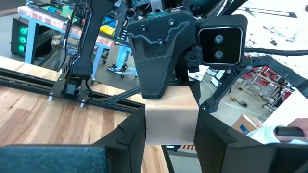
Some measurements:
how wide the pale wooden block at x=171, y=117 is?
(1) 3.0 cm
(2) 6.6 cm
1
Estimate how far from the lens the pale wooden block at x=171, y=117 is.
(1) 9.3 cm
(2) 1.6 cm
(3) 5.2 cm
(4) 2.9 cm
1
